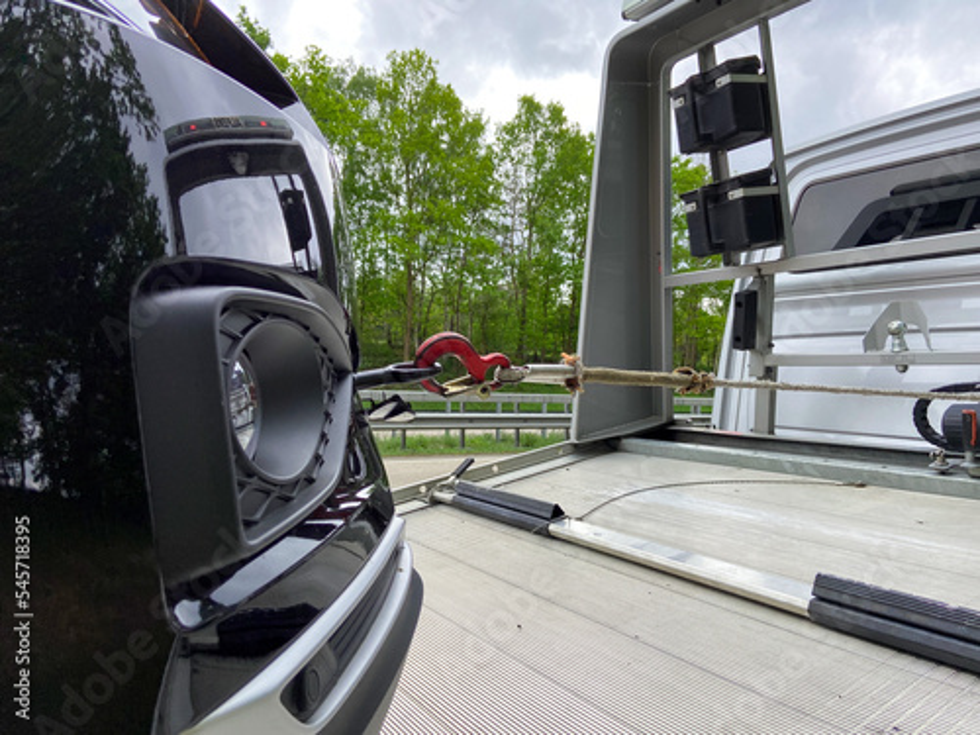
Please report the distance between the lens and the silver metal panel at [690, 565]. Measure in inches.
78.6
